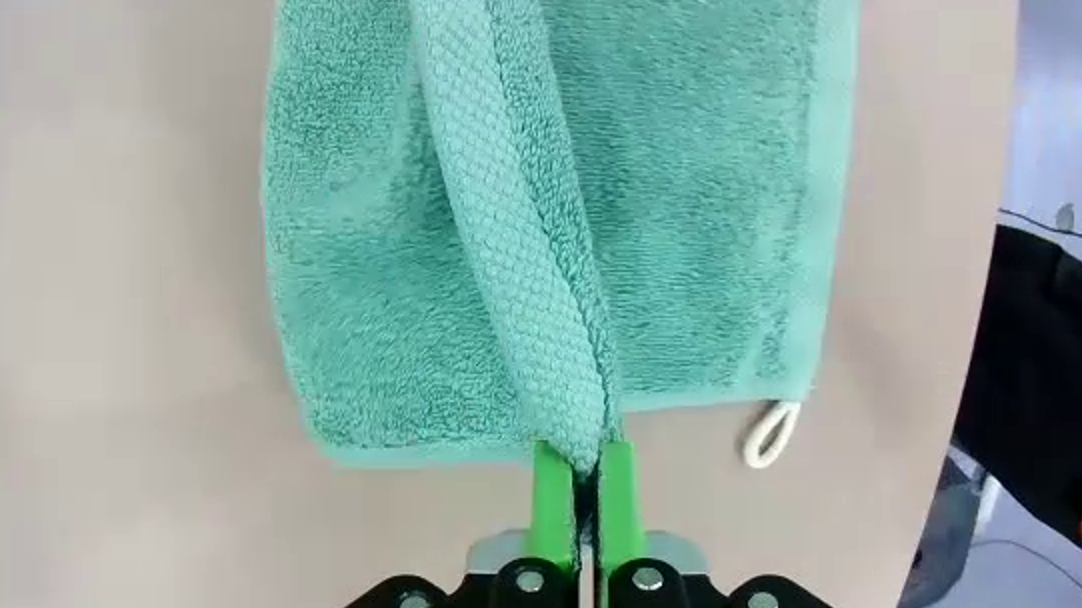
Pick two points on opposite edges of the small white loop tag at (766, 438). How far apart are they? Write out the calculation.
Real size ≈ 2.9 cm
Opposite edges: (753, 467), (785, 402)
Size in the image = √((785 - 753)² + (467 - 402)²) = 72 px
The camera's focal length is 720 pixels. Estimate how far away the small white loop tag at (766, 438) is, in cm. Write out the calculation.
Depth = focal length × real size / size in the image = 720 × 2.9 / 72 = 29.0 cm
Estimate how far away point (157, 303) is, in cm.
20.9
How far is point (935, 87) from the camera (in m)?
0.256
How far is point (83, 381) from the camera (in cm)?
20.9
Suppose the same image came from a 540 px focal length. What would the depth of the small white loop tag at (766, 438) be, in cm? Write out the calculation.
Depth = focal length × real size / size in the image = 540 × 2.9 / 72 = 21.8 cm
